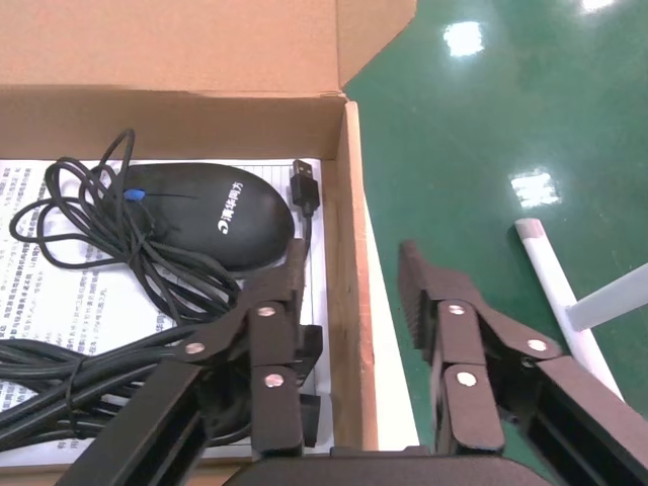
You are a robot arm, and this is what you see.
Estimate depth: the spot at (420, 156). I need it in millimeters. That's 971 mm.
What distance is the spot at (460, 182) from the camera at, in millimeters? It's 951 mm away.
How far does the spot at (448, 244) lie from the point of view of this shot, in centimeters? 89.1 cm.
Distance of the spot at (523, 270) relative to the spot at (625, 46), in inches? Around 29.6 in.
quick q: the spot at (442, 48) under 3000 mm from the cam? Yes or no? yes
